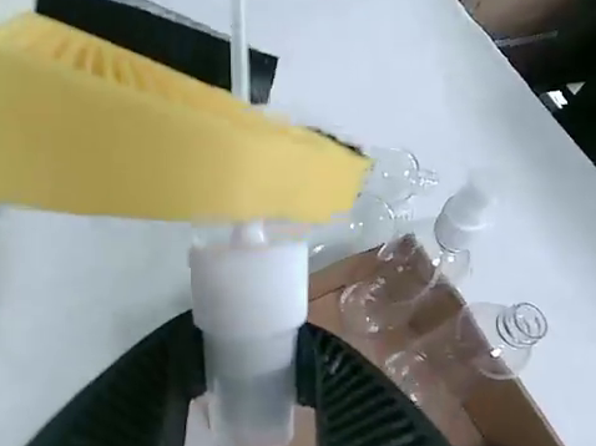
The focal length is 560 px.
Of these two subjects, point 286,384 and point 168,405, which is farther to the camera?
point 286,384

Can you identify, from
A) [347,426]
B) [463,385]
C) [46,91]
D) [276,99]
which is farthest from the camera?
[276,99]

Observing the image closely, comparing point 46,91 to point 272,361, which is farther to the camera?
point 272,361

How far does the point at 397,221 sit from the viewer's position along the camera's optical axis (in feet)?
1.36

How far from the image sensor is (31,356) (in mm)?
291

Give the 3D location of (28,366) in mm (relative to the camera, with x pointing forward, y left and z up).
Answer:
(288, 141, -75)

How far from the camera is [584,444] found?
1.199 ft

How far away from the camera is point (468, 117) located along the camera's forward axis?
496 millimetres

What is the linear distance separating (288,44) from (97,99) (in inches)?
16.66

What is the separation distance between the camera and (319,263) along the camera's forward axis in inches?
14.82

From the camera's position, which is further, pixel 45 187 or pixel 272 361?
pixel 272 361

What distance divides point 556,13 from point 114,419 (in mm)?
1154

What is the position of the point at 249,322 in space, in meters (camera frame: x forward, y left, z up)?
(0.119, 0.010, -0.021)

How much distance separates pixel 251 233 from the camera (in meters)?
0.12

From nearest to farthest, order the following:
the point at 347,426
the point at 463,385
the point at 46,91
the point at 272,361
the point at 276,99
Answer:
1. the point at 46,91
2. the point at 347,426
3. the point at 272,361
4. the point at 463,385
5. the point at 276,99

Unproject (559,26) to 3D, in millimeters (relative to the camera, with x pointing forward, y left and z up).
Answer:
(1091, -480, 361)

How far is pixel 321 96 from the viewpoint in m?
0.46

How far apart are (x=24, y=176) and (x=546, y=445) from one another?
0.32 meters

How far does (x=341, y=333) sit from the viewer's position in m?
0.35

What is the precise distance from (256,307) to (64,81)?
6.2 centimetres

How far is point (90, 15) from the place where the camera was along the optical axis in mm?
135

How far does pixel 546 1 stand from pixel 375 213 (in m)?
0.80

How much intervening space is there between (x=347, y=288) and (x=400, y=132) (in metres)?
0.16
